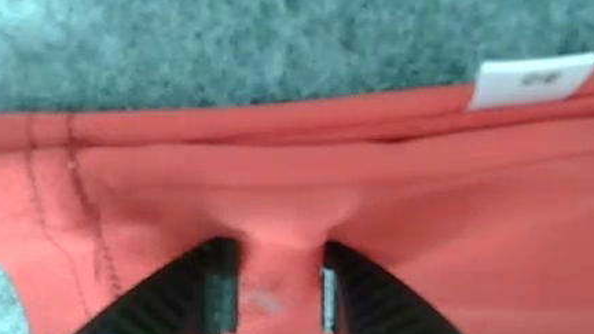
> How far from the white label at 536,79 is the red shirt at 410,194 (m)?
Taking depth into account, the red shirt at 410,194 and the white label at 536,79 are 0.03 meters apart.
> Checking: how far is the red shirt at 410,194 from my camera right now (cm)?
Seen from the camera, the red shirt at 410,194 lies at a depth of 12 centimeters.
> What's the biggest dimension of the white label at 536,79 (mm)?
In the real world, the longest dimension of the white label at 536,79 is about 20 millimeters.
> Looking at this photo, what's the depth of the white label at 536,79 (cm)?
The range from the camera to the white label at 536,79 is 11 centimeters.
